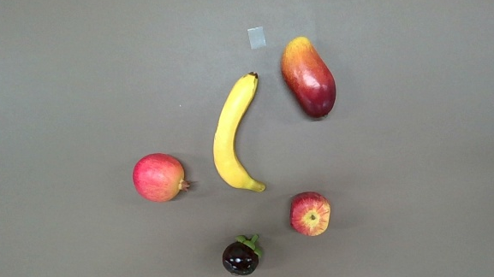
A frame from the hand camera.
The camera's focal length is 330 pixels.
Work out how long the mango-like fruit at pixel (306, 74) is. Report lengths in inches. About 4.5 inches
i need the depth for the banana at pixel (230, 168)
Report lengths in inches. About 20.8 inches
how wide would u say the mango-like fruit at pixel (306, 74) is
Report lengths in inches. About 2.4 inches
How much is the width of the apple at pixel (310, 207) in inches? About 2.4 inches
